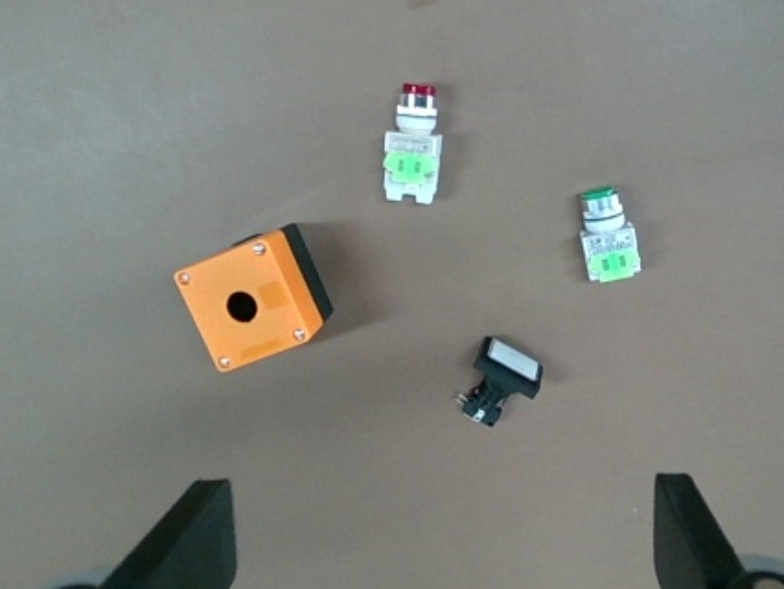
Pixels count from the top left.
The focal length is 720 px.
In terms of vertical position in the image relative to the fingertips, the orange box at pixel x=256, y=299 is further up.
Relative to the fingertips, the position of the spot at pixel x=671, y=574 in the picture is lower.
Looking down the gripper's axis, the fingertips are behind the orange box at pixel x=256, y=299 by 310 mm.
